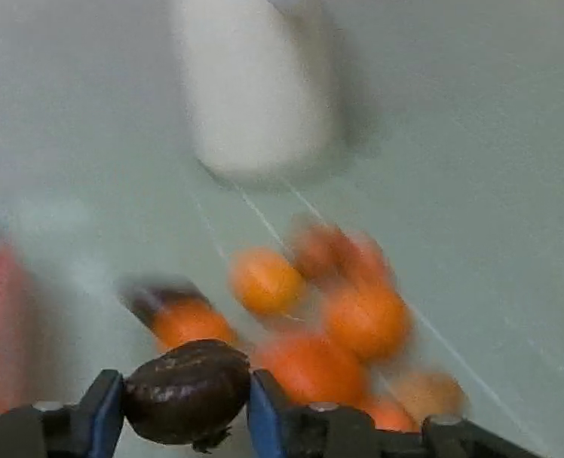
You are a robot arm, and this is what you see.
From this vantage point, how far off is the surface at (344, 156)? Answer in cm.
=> 49.0 cm.
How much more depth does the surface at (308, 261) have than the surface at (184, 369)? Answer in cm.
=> 16.4 cm.
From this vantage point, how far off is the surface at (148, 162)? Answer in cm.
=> 55.5 cm.
